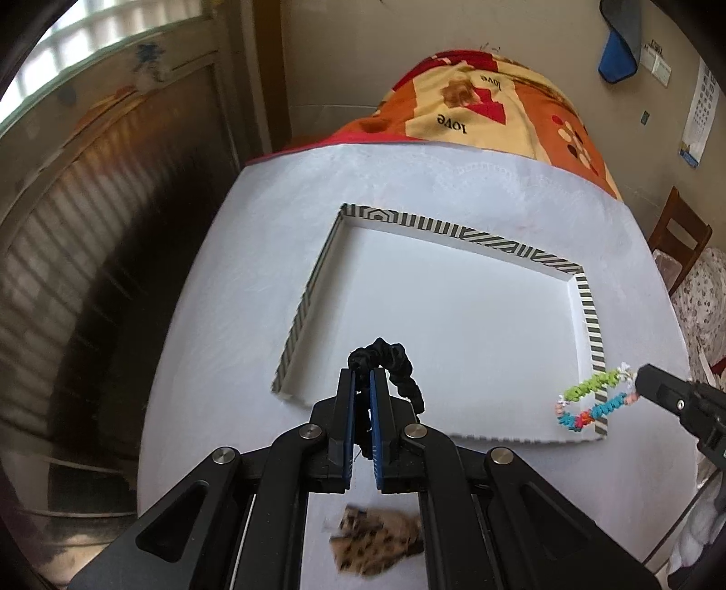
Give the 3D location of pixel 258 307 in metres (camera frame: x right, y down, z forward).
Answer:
(-0.109, 0.004, 0.277)

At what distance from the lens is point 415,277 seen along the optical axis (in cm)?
30.6

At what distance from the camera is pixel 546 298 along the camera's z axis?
30.1 centimetres

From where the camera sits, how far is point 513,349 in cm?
26.6

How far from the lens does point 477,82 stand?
416 millimetres

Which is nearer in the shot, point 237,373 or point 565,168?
point 237,373

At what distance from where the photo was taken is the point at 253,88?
45.1 cm

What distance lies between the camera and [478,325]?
10.98 inches

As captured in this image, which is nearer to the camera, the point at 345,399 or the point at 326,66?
the point at 345,399

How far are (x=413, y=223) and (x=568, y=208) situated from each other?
0.930 feet

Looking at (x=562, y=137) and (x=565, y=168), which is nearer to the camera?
(x=565, y=168)

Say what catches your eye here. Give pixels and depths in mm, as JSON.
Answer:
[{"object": "tabletop", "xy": [227, 291], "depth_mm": 285}, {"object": "black scrunchie", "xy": [390, 363], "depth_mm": 125}]

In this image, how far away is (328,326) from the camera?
27.0cm

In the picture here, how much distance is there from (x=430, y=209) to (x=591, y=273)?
285 millimetres

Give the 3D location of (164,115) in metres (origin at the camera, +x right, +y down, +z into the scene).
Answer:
(-0.293, -0.280, 0.261)

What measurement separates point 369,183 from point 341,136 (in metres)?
0.097

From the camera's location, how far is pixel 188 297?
277 mm

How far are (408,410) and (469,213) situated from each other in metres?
0.322
